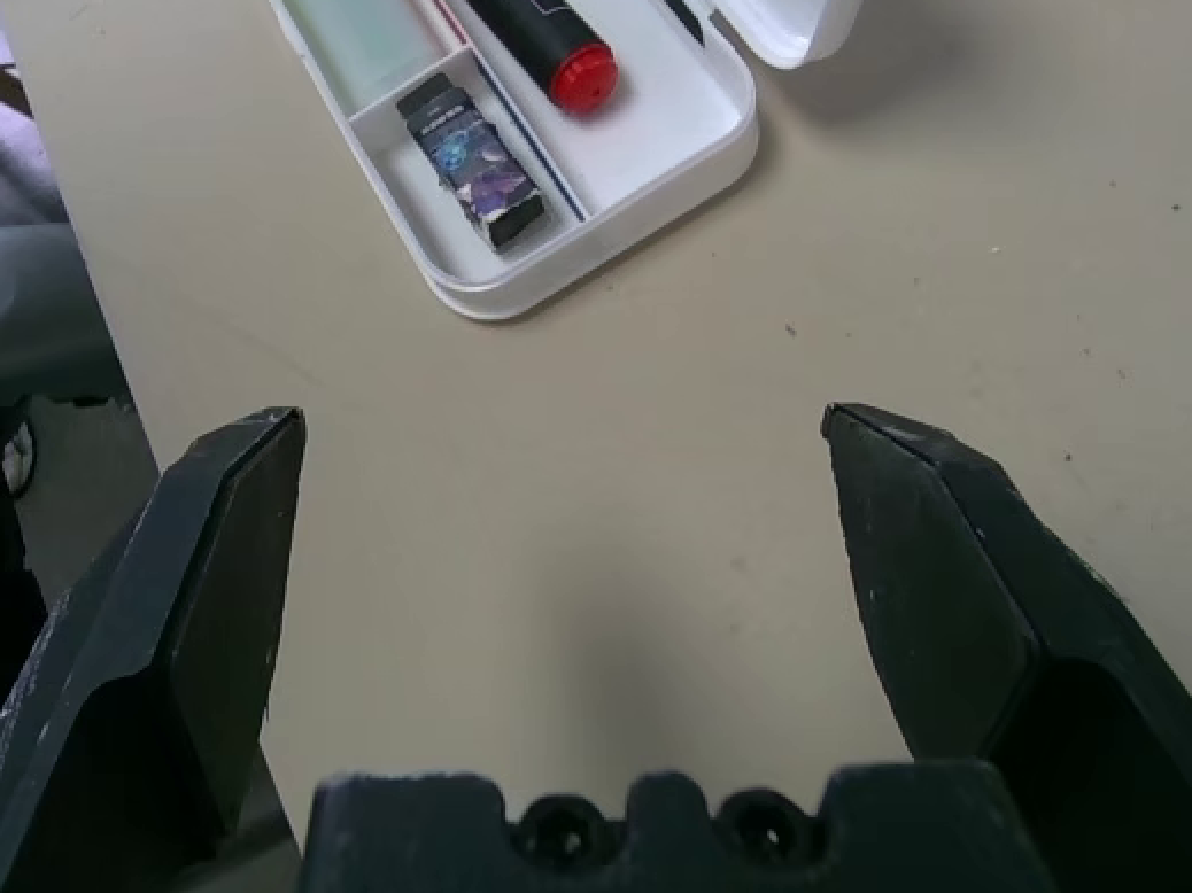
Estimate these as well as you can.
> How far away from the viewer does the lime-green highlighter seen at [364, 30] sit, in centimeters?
Estimated at 24.0 cm.
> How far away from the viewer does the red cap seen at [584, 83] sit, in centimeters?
Estimated at 21.1 cm.
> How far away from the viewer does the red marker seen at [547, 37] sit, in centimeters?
Estimated at 21.3 cm.
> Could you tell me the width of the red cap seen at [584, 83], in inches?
Approximately 0.6 in.
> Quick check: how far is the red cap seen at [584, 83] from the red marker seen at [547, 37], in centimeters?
Approximately 1.5 cm.
